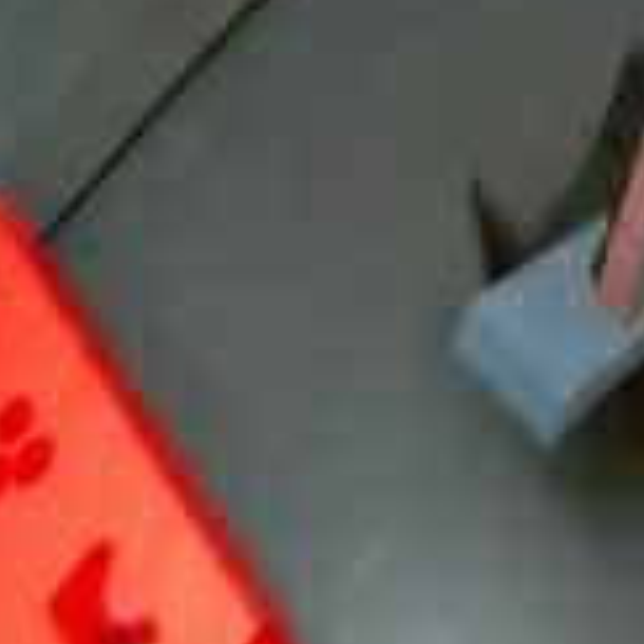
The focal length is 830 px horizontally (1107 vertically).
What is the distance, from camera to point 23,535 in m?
0.347

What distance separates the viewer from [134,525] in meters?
0.333

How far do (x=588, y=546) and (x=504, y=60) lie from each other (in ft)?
0.633

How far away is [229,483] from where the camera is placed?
1.259ft

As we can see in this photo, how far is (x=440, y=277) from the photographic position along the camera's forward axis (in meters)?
0.388

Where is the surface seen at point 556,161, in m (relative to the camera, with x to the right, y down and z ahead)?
(0.114, -0.059, 0.391)

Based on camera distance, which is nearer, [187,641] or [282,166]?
[187,641]

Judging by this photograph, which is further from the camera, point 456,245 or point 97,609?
point 456,245

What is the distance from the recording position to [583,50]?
0.408 metres

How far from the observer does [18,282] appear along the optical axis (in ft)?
1.298

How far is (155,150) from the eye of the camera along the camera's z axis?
46.8cm

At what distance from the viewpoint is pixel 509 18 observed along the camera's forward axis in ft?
1.405

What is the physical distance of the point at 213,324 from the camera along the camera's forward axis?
416 millimetres

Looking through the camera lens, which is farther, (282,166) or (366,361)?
(282,166)

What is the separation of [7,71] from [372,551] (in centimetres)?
27.2

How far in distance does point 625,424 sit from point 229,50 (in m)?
0.275

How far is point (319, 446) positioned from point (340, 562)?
4.1 cm

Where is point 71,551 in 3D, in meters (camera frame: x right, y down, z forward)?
(-0.097, 0.067, 0.337)

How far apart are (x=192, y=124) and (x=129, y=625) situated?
223 mm

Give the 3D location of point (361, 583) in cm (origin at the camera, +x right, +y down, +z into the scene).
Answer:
(1.7, 8.1, 35.1)

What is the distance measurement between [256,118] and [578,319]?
0.785ft

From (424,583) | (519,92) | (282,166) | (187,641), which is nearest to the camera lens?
(187,641)

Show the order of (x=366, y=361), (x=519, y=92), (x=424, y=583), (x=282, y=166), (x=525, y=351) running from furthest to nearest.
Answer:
1. (x=282, y=166)
2. (x=519, y=92)
3. (x=366, y=361)
4. (x=424, y=583)
5. (x=525, y=351)
